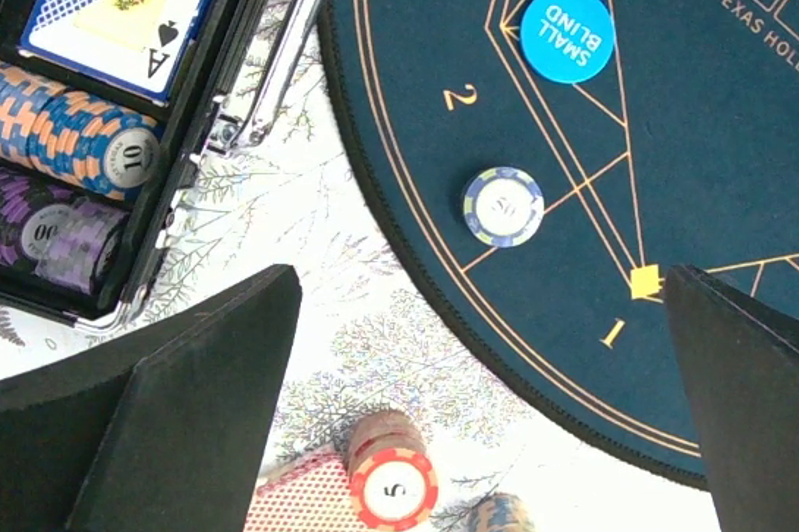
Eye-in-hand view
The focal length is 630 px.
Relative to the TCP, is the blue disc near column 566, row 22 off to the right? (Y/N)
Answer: Y
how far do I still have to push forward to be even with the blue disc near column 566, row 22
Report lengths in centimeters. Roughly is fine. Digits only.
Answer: 20
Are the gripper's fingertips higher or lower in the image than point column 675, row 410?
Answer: higher
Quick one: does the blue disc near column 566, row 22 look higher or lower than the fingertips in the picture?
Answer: higher
